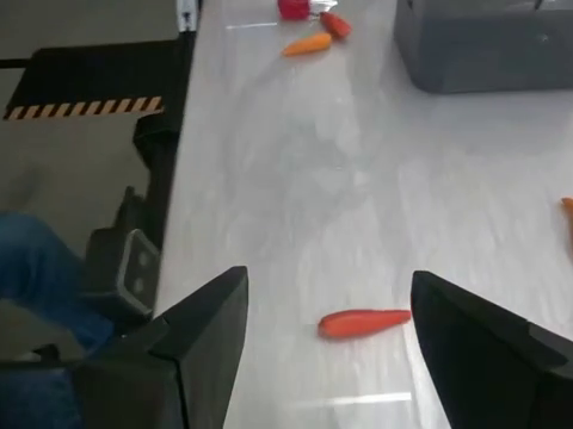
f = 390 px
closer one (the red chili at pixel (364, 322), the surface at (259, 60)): The red chili at pixel (364, 322)
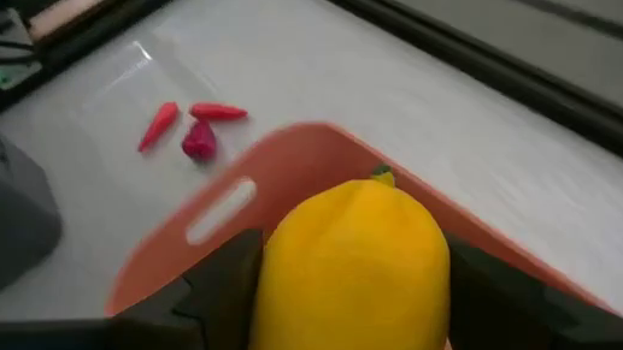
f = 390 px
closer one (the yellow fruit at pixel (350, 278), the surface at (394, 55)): The yellow fruit at pixel (350, 278)
